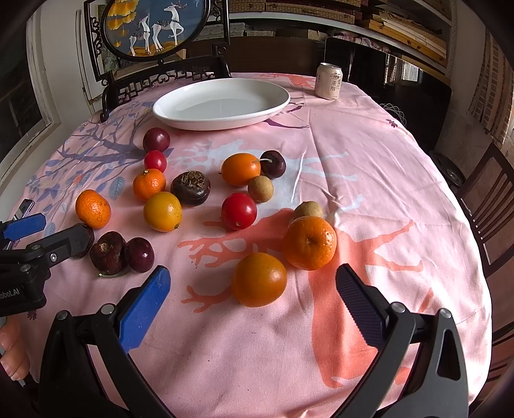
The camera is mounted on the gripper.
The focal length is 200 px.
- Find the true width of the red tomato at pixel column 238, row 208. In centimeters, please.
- 3.0 centimeters.
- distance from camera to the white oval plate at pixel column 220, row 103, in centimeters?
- 35.7 centimeters.
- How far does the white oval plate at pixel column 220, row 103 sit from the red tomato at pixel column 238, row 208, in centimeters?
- 29.6 centimeters.
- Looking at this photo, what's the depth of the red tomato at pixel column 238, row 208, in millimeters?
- 161 millimeters.
